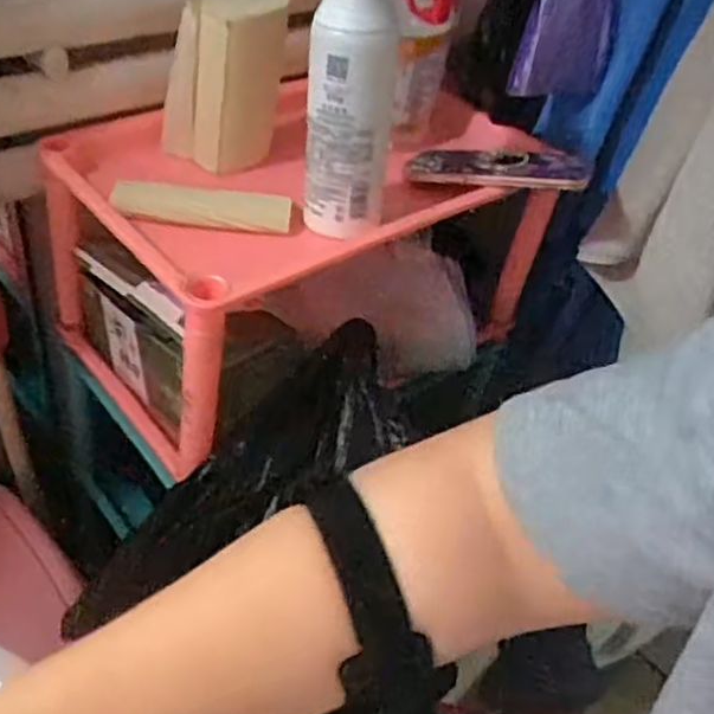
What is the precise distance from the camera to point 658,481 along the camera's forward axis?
0.260m

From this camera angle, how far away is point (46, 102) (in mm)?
670

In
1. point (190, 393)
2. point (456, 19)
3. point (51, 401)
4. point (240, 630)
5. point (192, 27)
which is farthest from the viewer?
point (51, 401)

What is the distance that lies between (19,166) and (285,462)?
0.359 metres

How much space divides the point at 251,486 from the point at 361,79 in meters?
0.333

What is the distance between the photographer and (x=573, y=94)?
2.687 feet

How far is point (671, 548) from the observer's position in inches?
10.32

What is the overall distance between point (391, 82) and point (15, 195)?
369mm

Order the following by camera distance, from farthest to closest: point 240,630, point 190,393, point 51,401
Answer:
point 51,401 → point 190,393 → point 240,630

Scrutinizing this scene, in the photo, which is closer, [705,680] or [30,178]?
[705,680]

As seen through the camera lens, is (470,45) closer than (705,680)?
No

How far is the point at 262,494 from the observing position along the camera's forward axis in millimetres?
657

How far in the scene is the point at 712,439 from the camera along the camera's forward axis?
0.813 feet

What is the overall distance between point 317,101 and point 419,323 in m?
0.284

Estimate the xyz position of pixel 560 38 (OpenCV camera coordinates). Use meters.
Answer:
(0.197, -0.310, 0.765)

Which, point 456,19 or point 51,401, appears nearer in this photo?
point 456,19

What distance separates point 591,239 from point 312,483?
0.363 metres

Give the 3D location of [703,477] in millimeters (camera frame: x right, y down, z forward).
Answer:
(104, 36, 250)

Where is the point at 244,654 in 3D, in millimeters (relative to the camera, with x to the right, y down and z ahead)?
(-40, 104, 283)

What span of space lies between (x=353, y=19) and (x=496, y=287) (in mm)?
398

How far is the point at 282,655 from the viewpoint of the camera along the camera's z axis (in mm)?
286

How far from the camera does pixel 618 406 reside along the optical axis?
276 mm

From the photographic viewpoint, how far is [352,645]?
0.960 feet
